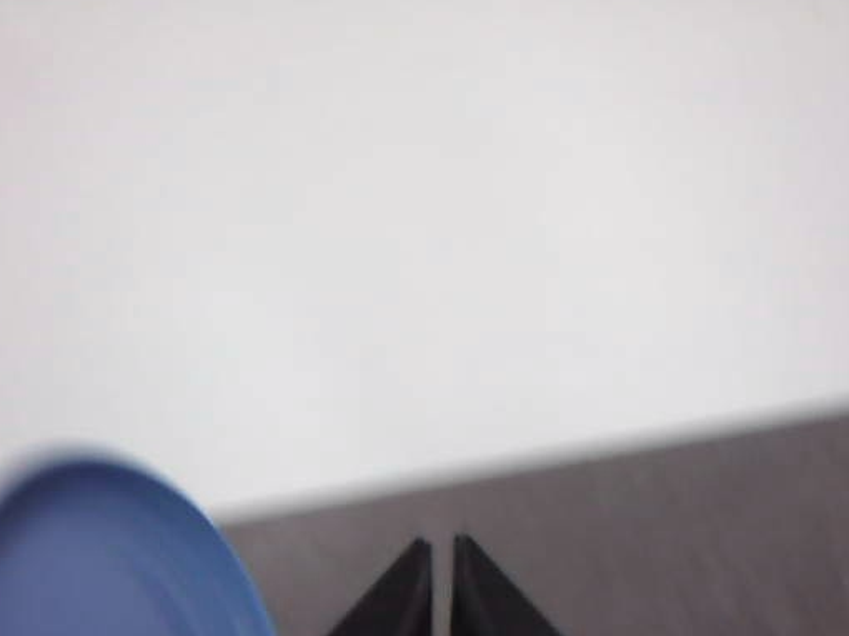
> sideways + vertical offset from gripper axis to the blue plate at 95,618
152 millimetres left, then 146 millimetres down.
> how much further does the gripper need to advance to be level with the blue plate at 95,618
169 millimetres.
